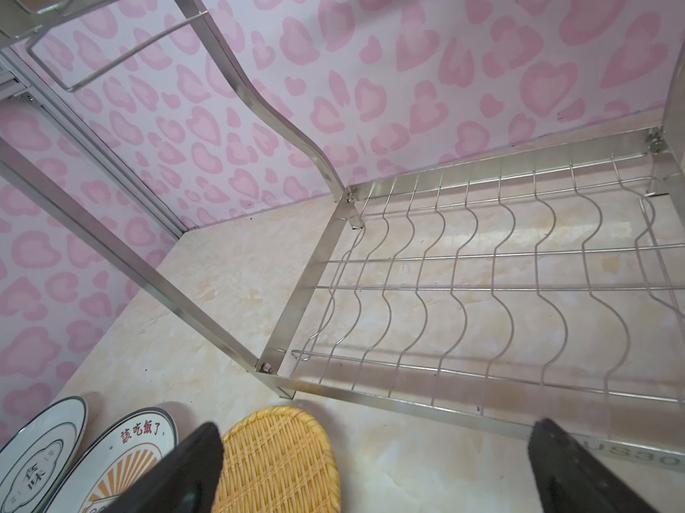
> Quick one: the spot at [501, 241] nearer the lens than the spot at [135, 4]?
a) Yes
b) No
a) Yes
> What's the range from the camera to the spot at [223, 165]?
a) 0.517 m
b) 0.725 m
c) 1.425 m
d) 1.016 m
b) 0.725 m
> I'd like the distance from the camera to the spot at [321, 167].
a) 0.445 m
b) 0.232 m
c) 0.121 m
a) 0.445 m
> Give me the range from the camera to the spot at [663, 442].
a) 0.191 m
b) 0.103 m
a) 0.191 m
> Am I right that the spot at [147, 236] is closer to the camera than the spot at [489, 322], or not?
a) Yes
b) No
b) No
